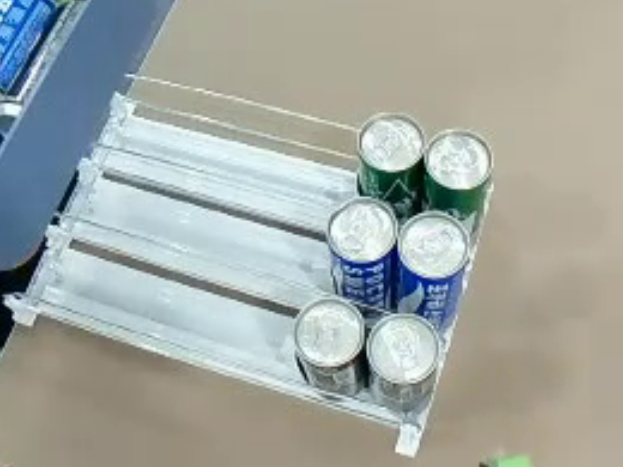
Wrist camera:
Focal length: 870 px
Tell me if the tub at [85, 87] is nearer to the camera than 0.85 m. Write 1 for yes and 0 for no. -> 1
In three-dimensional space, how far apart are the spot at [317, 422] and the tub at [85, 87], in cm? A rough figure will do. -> approximately 33 cm
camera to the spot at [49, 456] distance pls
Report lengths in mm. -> approximately 713 mm
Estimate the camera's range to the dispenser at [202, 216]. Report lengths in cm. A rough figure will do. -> approximately 79 cm
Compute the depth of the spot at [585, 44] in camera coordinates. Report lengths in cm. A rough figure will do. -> approximately 84 cm
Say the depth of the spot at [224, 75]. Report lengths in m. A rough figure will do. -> approximately 0.86 m
